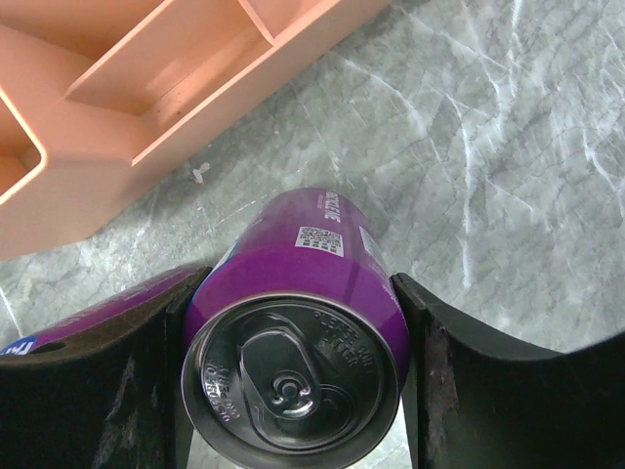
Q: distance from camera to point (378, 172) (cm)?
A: 19.7 cm
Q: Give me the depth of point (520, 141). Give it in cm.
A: 18.4 cm
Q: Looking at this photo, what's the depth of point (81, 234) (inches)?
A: 8.4 in
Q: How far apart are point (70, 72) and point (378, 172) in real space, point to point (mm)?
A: 145 mm
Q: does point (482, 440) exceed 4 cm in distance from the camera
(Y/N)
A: Y
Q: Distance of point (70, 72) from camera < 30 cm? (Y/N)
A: Y
